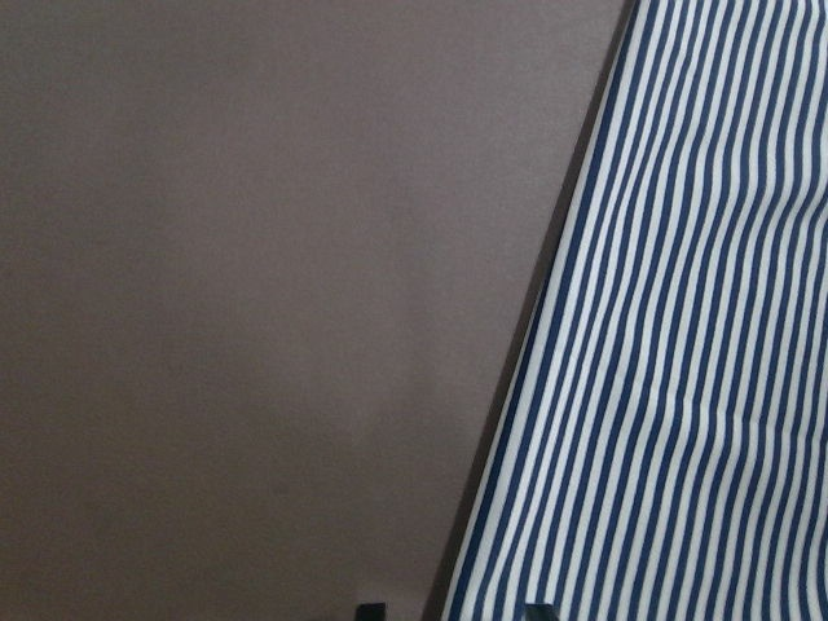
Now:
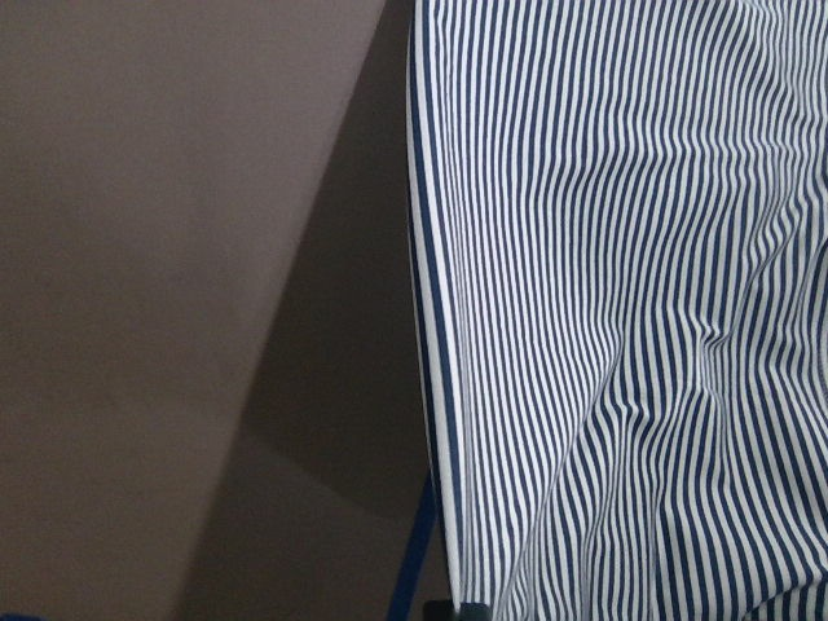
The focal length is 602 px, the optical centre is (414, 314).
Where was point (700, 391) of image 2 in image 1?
out of view
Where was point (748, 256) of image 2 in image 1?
out of view
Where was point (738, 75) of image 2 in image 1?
out of view
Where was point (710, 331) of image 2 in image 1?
out of view
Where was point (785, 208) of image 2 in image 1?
out of view
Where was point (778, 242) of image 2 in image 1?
out of view
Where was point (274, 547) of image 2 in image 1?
out of view
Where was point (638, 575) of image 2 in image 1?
out of view
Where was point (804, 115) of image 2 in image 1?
out of view
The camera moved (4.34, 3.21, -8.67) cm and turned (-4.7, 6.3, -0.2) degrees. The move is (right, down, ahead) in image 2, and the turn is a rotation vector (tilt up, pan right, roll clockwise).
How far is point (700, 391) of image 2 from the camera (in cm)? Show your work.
In image 1: out of view, so can't triangulate
Depth by eye ≈ 28.3 cm
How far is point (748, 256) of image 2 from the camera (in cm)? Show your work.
In image 1: out of view, so can't triangulate
Depth by eye ≈ 29.9 cm
